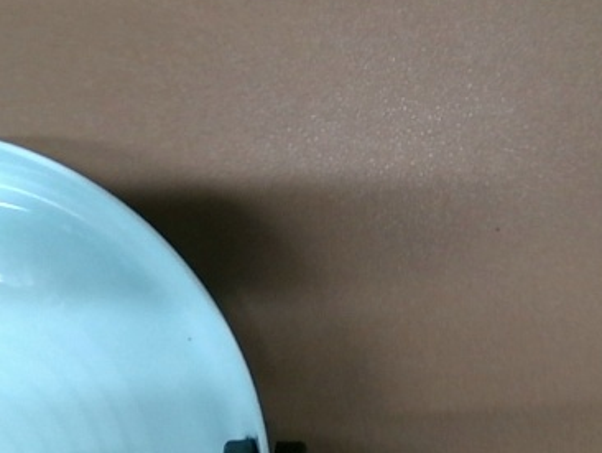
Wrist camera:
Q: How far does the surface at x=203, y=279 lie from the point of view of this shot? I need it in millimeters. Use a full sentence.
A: In this image, the depth of the surface at x=203, y=279 is roughly 177mm.
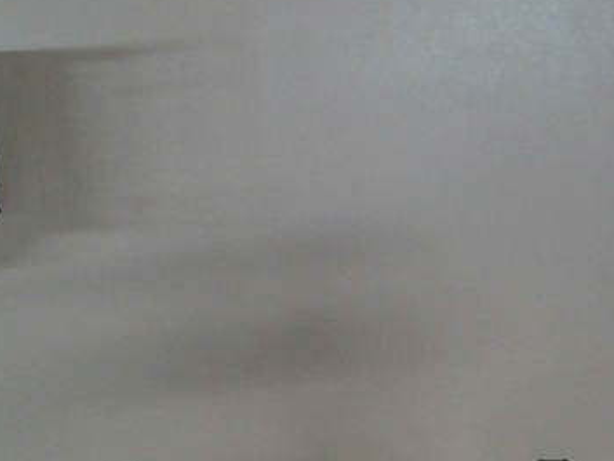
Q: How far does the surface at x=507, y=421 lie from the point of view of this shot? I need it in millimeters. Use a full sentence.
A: In this image, the depth of the surface at x=507, y=421 is roughly 657mm.
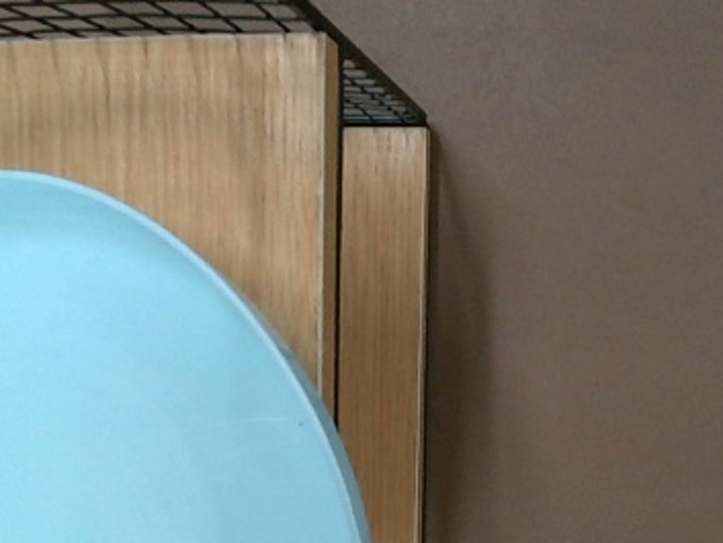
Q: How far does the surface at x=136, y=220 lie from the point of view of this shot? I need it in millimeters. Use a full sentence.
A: In this image, the depth of the surface at x=136, y=220 is roughly 163mm.
